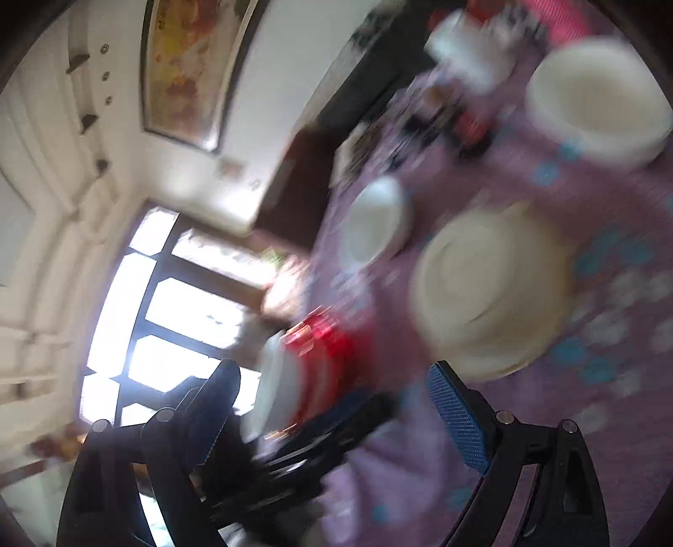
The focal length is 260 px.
* **farther one between the spot at pixel (387, 365) and the spot at pixel (127, 334):** spot at pixel (127, 334)
* **camera range to the spot at pixel (396, 357) (millimetres):** 268
* **estimated depth of the spot at pixel (393, 81) (millimetres):** 1023
* **closest between the spot at pixel (173, 281) and the spot at pixel (353, 261):** spot at pixel (353, 261)
* **sensor-to-spot at pixel (233, 357) distance (millimetres):** 3020
* **Distance (the spot at pixel (353, 261), the spot at pixel (393, 81)) (millimetres):** 1309
* **dist the spot at pixel (127, 334) to the spot at pixel (233, 357) (millimetres):** 1419
